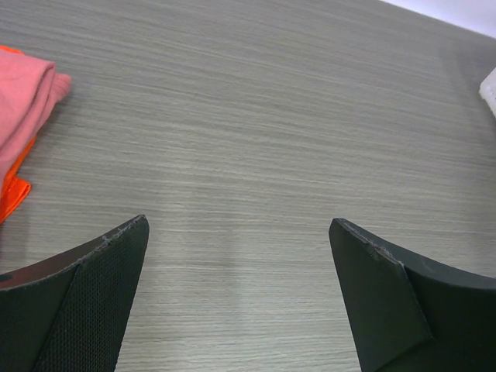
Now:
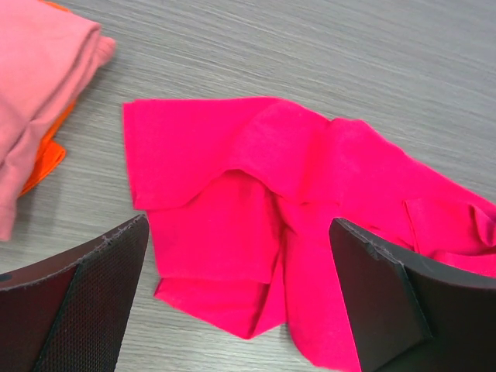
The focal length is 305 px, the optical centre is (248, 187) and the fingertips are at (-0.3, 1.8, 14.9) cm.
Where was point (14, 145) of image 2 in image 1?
out of view
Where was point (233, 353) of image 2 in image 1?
[217, 355]
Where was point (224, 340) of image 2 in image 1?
[207, 345]
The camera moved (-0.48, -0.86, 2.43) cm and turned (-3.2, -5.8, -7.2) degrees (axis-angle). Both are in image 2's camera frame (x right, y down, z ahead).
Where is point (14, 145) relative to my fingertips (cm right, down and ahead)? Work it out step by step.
Match in image 1: out of view, so can't triangulate
Estimated depth ≈ 22.2 cm
Right of the camera ≈ -17.3 cm
Down from the camera ≈ -3.1 cm
From the fingertips = (right, down, depth) - fingertips = (-17.3, -3.1, 22.2) - (-0.3, 1.8, 14.9) = (-17.0, -4.9, 7.3) cm
Between the fingers? no
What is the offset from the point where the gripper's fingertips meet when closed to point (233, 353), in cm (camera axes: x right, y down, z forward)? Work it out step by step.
Match in image 1: (217, 355)
Lens distortion: small
With the camera's turn undone = (217, 355) rotated by (3.2, 5.8, 7.2) degrees = (229, 329)
Parallax in y = 329 - 353 = -24 px
Pixels from centre = 329 - 187 = 142 px
Depth = (focal length · move down - pixels from centre · move ahead) / parallax = (305 · (-0.86) - 142 · 2.43) / (-24) = (-262.3 - 345.06) / (-24) = -607.36 / (-24) = 25.3 cm
Right of the camera = (x - centre x) · depth / focal length = (233 - 248) · 25.3 / 305 = -1.2 cm
Down from the camera = (y - centre y) · depth / focal length = (353 - 187) · 25.3 / 305 = 13.8 cm
From the fingertips = (right, down, depth) - fingertips = (-1.2, 13.8, 25.3) - (-0.3, 1.8, 14.9) = (-0.9, 12.0, 10.4) cm
Between the fingers? no
